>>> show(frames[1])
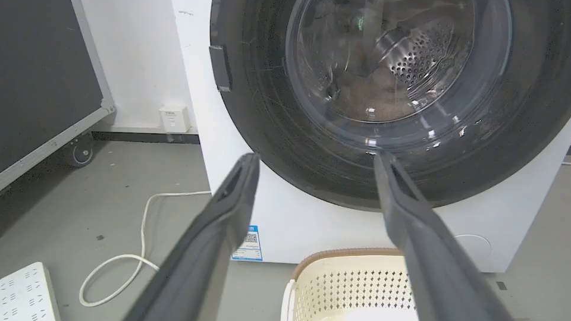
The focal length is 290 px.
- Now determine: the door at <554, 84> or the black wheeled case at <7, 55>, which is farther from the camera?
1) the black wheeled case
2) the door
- 1
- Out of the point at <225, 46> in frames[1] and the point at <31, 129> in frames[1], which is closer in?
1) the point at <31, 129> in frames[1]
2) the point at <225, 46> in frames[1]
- 2
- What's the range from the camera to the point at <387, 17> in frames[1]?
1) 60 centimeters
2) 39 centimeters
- 2
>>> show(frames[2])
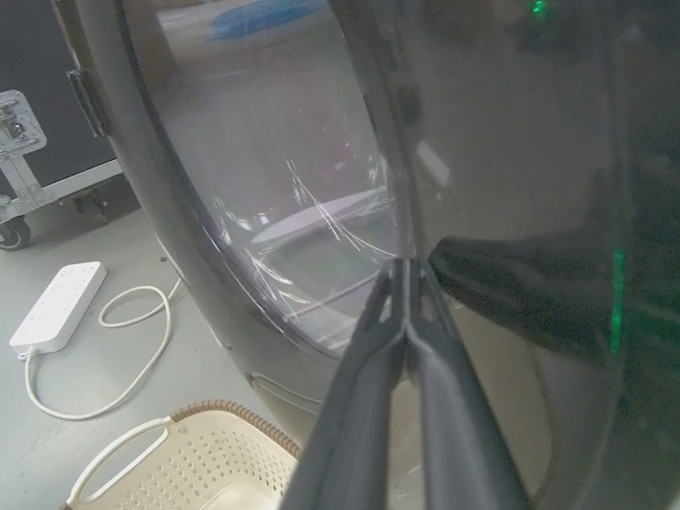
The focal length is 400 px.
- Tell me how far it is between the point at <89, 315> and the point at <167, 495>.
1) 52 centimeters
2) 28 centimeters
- 1
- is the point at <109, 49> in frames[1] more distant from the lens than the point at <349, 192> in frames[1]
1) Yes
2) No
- 1
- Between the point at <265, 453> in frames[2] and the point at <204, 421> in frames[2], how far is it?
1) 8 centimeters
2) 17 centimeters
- 1
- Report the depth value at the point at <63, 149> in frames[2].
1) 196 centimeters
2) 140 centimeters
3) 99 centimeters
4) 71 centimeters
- 3
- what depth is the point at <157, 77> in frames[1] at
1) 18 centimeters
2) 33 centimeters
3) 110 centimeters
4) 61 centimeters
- 3
